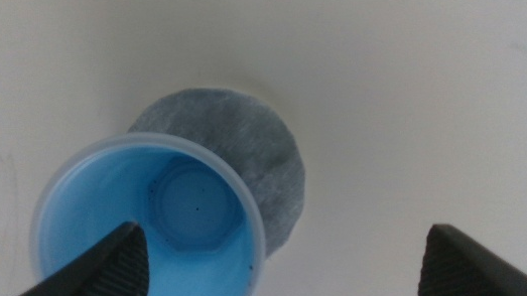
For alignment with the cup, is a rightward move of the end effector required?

No

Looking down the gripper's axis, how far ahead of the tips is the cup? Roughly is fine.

The cup is 3 inches ahead.

